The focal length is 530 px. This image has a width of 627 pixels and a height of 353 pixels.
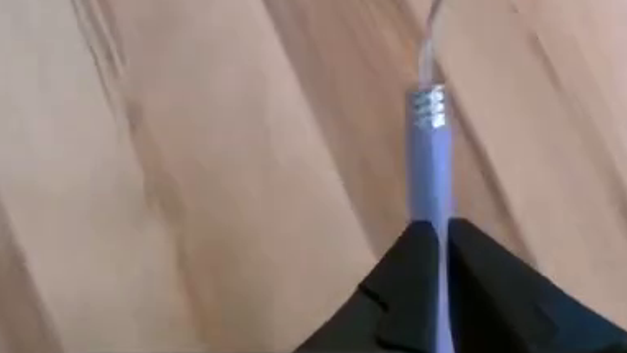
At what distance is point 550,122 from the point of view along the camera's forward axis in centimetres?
15.6

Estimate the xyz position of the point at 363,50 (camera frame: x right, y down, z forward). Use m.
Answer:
(0.015, -0.038, 0.158)

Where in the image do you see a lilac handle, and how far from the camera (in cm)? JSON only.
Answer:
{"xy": [430, 151], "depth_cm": 15.5}

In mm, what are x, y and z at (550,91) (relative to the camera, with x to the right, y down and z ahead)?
(74, -26, 156)

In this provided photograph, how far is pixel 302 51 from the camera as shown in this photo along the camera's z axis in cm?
15.8

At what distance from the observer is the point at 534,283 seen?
7.2 cm

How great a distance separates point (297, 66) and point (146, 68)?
43mm

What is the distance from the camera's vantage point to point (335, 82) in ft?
0.517

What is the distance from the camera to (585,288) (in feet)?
0.502

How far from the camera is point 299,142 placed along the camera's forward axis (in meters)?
0.157

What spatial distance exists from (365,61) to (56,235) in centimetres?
9.9

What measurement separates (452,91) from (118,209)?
0.101 m

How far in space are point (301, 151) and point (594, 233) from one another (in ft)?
0.304

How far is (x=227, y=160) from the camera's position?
0.516ft

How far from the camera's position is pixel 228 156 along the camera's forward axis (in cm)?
15.7
